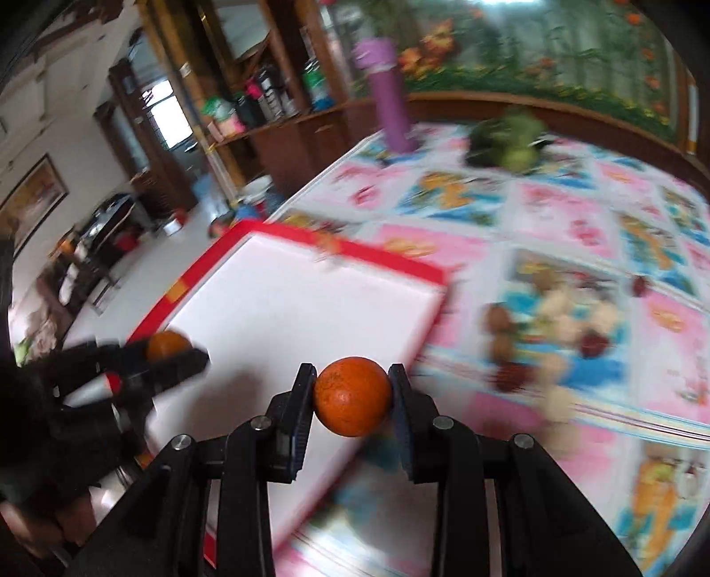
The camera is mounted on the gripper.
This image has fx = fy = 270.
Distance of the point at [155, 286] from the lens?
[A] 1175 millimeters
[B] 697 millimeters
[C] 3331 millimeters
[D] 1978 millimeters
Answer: D
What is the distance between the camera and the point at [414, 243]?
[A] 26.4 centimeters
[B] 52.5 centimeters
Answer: A
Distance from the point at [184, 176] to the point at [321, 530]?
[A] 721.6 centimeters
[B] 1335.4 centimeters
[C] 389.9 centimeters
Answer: C
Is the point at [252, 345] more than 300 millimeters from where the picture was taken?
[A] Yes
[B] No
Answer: B
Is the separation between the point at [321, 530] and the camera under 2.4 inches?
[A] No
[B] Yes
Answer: A
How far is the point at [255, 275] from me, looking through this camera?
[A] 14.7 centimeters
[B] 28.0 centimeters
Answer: B
